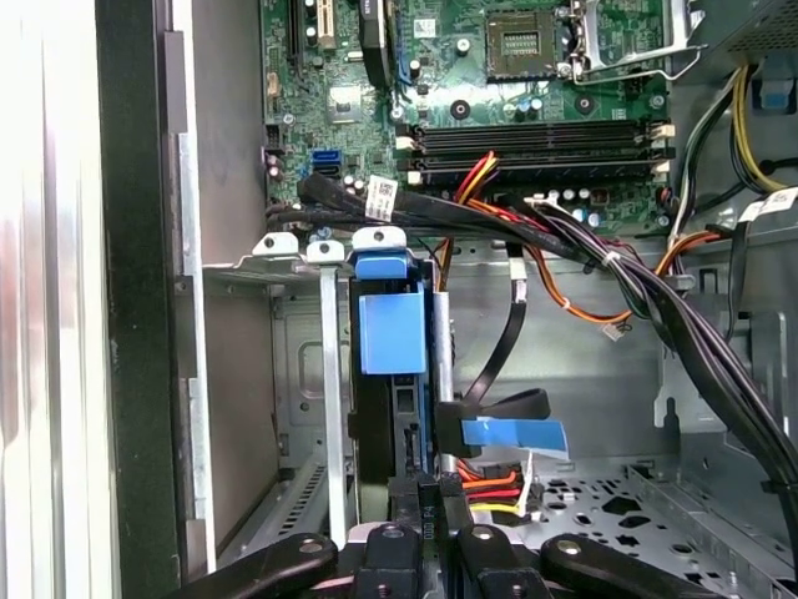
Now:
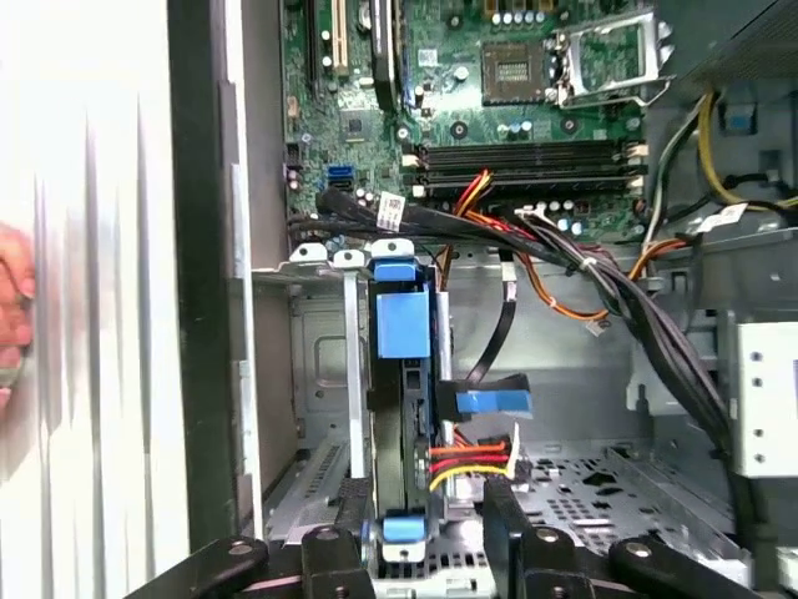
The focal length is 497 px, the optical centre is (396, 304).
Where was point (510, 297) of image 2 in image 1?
[519, 298]
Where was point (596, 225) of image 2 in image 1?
[615, 216]
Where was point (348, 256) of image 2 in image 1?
[324, 248]
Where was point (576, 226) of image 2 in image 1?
[593, 217]
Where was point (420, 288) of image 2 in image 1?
[414, 288]
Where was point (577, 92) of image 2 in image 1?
[594, 66]
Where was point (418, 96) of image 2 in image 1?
[413, 71]
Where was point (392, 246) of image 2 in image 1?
[378, 236]
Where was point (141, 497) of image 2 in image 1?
[106, 521]
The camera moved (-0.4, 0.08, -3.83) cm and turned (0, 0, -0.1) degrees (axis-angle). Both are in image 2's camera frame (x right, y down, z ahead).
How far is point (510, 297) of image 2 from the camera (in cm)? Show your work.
Match in image 1: (519, 298)
Lens distortion: small
Without the rotation = (519, 298) rotated by (0, 0, 0.1) degrees = (519, 298)
Disparity in x = 519 - 510 = 9 px, too small to triangulate
Depth ≈ 29.0 cm
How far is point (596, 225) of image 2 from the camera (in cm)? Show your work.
Match in image 1: (615, 216)
Lens distortion: small
Without the rotation = (615, 216) rotated by (0, 0, 0.1) degrees = (615, 216)
Disparity in x = 615 - 596 = 19 px
Pixels from centre = 615 - 396 = 219 px
Depth = (focal length · move right - pixels from centre · move ahead) / disparity = (497 · (-0.4) - 219 · (-3.83)) / 19 = (-198.8 - (-838.77)) / 19 = 639.97 / 19 = 33.7 cm
